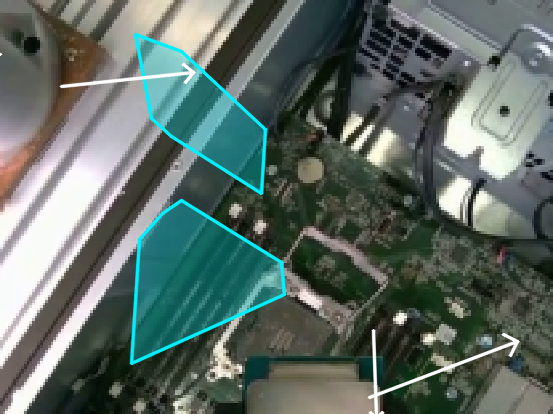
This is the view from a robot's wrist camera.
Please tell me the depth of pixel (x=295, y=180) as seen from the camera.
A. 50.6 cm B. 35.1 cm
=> B
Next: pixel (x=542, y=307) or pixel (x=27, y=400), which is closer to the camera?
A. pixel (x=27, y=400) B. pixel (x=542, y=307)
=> A
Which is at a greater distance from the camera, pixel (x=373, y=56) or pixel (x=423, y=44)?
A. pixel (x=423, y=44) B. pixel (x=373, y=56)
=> B
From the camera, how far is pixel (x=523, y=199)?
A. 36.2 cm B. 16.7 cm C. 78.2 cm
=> A
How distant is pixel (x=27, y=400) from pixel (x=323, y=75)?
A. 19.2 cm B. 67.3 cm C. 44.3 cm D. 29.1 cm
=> D
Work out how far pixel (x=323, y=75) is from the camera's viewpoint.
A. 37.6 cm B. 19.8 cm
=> A
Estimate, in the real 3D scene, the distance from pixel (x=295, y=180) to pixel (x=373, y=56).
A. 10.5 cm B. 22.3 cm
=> A
